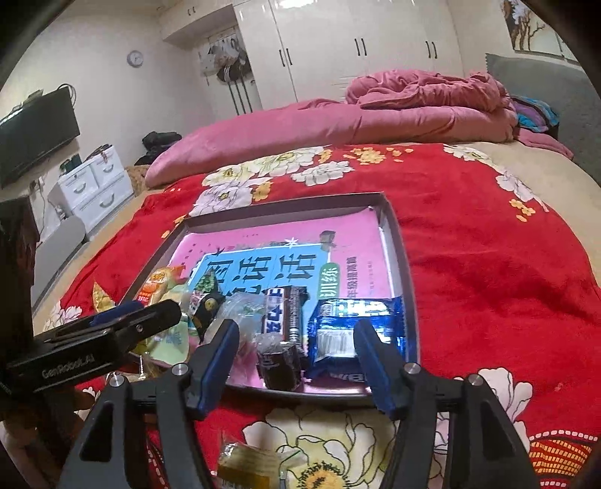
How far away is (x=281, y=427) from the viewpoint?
0.421ft

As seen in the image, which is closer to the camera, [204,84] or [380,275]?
[380,275]

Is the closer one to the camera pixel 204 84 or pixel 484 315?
pixel 484 315

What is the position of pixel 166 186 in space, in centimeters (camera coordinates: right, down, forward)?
(-47.1, -27.4, 69.9)

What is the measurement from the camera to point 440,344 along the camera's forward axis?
0.14 m

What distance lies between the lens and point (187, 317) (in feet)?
0.61

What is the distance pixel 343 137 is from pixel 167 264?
51.2cm

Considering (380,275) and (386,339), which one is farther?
(380,275)

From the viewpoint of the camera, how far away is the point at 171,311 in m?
0.14

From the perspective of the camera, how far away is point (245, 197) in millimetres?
374

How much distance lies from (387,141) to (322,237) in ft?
1.50

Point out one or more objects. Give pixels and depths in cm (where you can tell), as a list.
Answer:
- yellow-wrapped snack [247,466]
- shallow grey tray [404,263]: 17.7 cm
- blue wafer pack [334,342]: 14.2 cm
- dark cookie roll [280,357]: 13.6 cm
- TV [33,131]

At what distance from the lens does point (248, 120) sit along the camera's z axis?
2.046 feet

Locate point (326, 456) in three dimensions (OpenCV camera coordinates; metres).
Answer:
(0.018, 0.120, 0.106)

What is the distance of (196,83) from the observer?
2.27m

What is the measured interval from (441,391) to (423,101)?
0.77 metres

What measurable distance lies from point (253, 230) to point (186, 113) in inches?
117.94

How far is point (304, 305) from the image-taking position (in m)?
0.20
